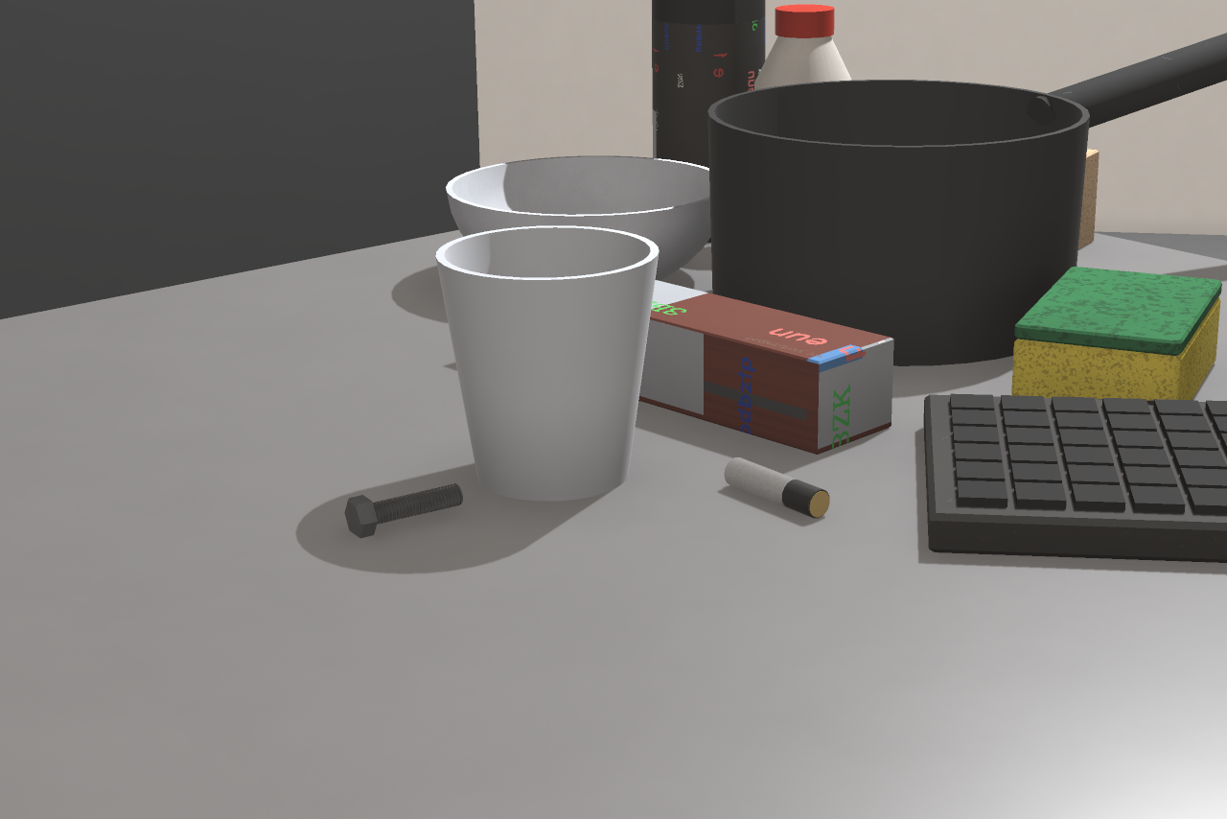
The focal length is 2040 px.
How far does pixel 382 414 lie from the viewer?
820mm

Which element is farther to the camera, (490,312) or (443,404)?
(443,404)

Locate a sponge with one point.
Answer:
(1118, 337)

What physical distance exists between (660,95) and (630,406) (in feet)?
1.261

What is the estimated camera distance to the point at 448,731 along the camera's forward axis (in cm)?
56.0

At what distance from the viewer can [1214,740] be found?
0.548 meters

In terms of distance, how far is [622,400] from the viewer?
2.369 ft

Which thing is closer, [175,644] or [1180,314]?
[175,644]

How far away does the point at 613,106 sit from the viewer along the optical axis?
182.12 inches

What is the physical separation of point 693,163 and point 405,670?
53.0 cm

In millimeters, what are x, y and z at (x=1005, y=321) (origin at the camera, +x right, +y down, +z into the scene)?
(168, -38, 876)

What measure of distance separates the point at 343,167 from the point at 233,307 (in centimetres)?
50.3

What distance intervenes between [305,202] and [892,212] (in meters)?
0.691

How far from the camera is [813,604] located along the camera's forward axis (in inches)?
25.08

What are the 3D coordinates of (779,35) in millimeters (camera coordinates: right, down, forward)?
(84, -189, 1032)

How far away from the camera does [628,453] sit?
29.12 inches

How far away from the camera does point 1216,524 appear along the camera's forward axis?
66.0cm

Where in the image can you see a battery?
[777,487]

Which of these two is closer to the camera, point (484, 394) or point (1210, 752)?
point (1210, 752)
